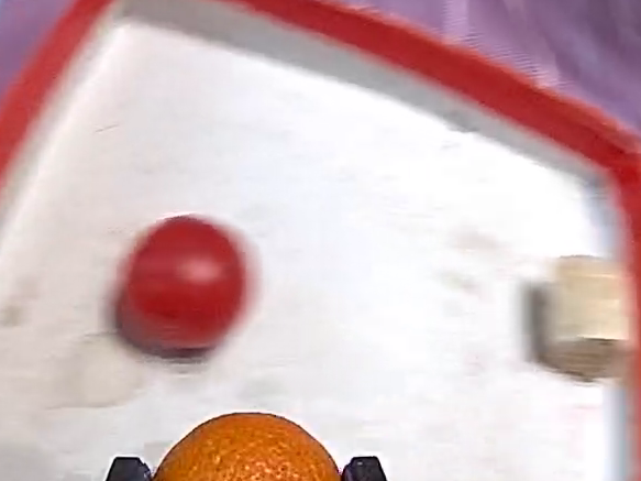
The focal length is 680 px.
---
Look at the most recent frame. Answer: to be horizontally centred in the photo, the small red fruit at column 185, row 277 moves right.
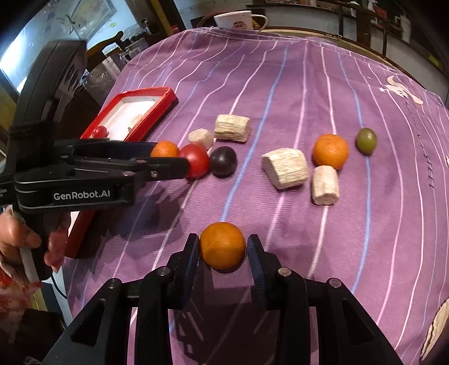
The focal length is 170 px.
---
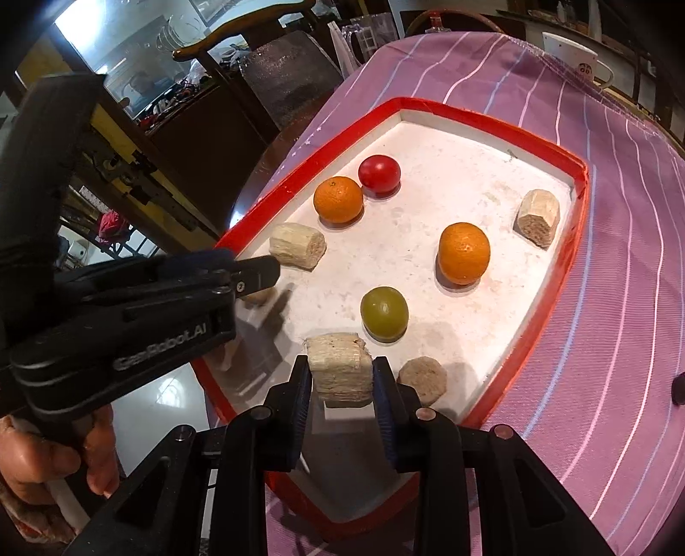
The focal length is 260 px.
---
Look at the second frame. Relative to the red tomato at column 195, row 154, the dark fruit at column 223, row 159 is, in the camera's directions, 2.6cm to the right, 0.6cm down and 0.5cm back.
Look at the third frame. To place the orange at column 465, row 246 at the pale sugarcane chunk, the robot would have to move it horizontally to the left in the image.
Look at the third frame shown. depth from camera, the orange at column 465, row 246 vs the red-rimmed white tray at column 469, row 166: closer
